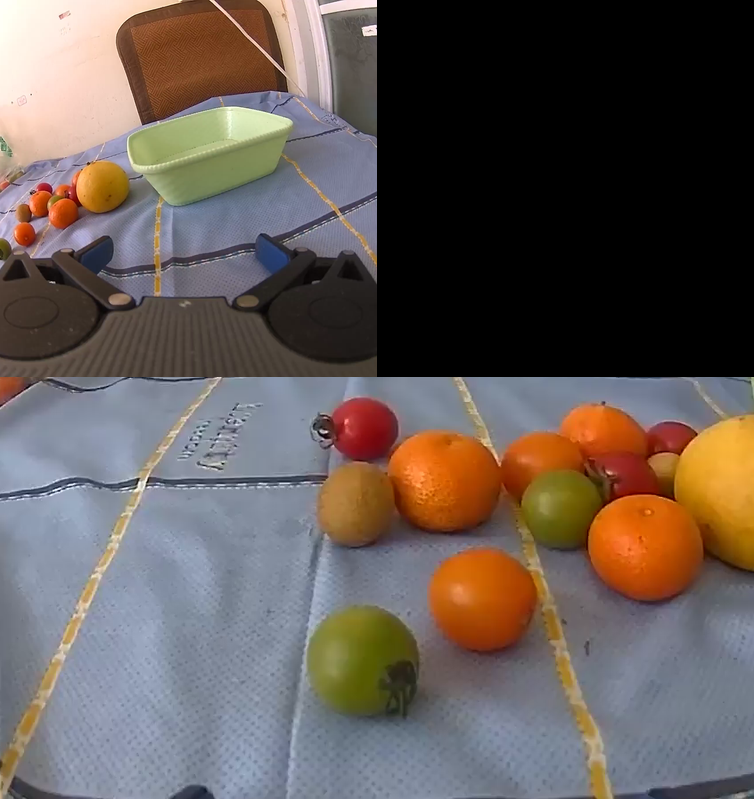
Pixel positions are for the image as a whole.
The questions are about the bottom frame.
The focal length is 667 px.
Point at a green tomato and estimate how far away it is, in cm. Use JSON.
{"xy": [363, 660], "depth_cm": 16.1}
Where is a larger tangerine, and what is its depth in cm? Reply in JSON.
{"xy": [444, 479], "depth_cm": 22.6}
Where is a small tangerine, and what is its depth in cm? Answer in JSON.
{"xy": [481, 598], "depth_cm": 18.2}
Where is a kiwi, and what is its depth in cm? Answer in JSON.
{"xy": [355, 503], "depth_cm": 21.9}
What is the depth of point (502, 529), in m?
0.24
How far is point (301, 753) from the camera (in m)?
0.16
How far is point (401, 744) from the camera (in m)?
0.17
